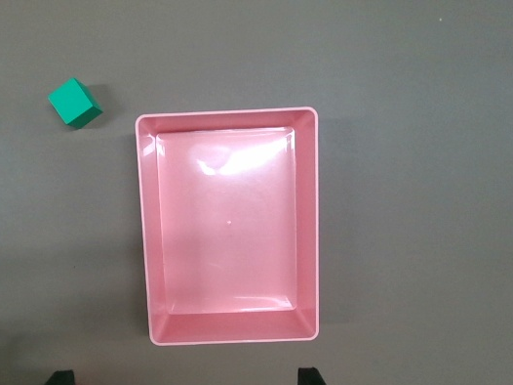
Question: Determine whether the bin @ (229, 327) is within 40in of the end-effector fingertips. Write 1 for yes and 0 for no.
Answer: 1

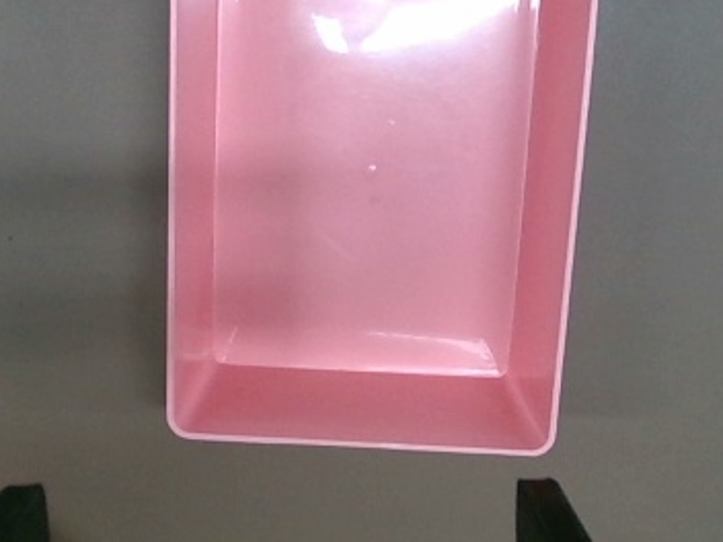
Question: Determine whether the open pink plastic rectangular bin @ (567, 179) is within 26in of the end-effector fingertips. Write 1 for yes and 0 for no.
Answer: 1

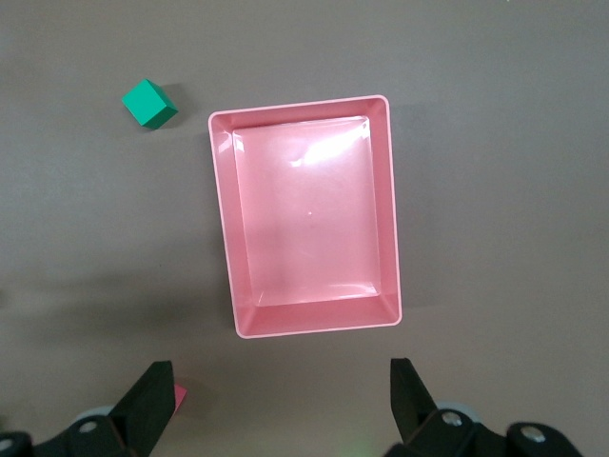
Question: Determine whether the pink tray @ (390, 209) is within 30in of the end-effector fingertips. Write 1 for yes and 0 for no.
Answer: 1

